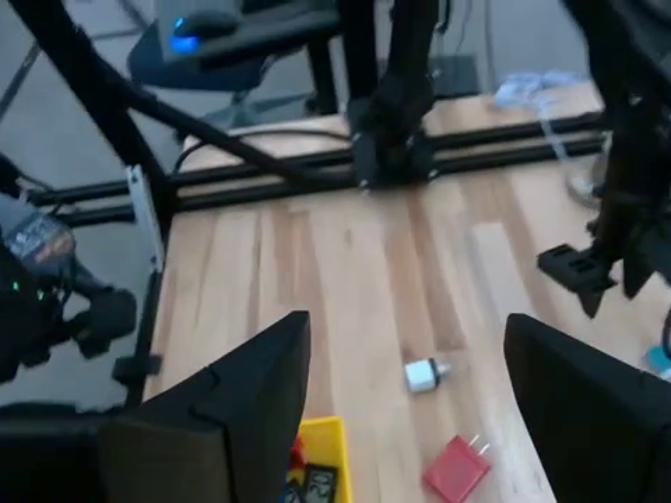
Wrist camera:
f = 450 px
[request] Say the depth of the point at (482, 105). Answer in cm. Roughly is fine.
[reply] It's roughly 78 cm from the lens.
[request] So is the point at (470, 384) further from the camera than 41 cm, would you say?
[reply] yep
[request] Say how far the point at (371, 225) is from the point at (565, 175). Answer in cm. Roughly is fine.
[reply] I'd say 31 cm.
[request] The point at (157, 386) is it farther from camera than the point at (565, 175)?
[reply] nope
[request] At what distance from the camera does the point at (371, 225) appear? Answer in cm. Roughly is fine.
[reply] Approximately 67 cm.
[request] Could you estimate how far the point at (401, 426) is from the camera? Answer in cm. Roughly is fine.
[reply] Approximately 50 cm.
